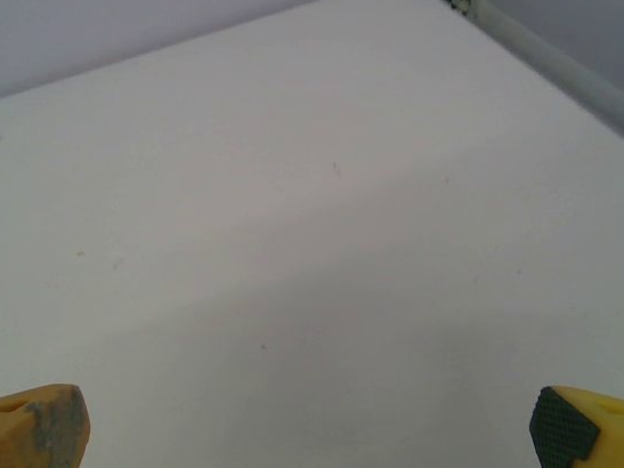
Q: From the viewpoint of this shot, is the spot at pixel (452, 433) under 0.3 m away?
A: yep
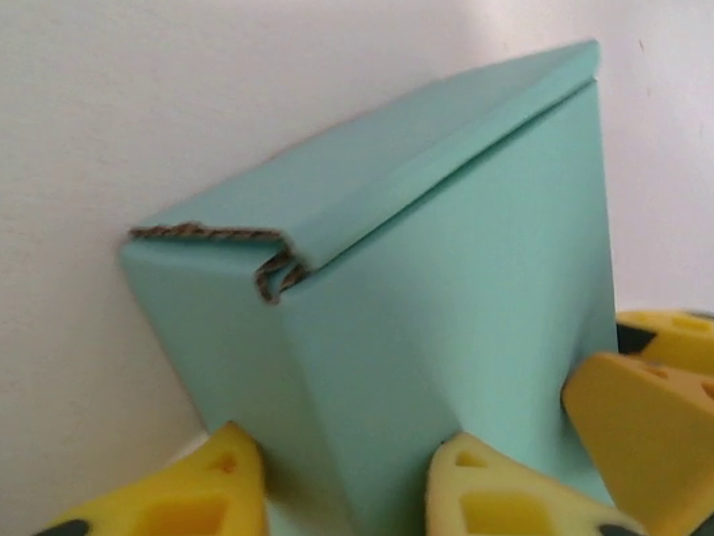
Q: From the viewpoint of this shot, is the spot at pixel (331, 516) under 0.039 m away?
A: nope
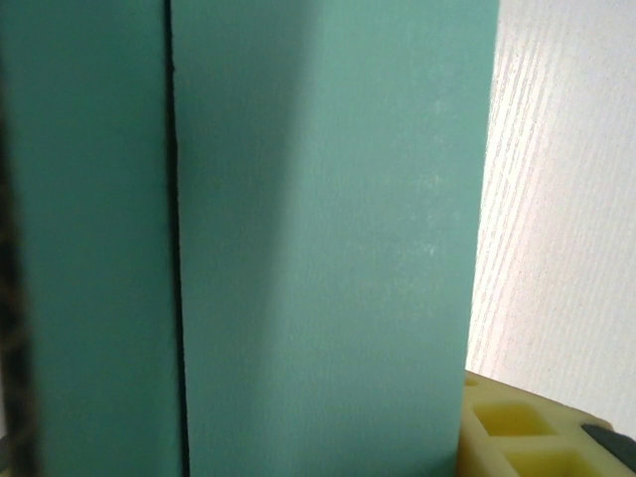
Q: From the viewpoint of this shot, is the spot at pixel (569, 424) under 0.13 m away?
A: yep
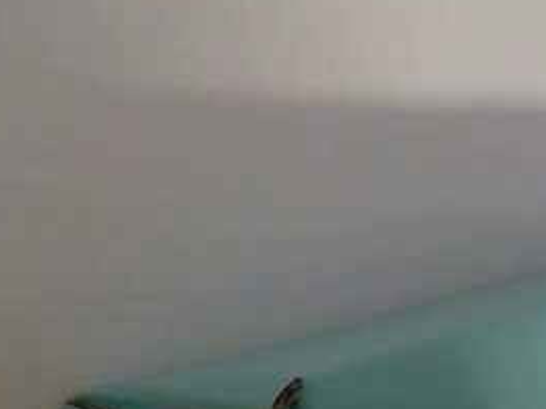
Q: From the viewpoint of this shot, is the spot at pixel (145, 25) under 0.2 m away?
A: yep
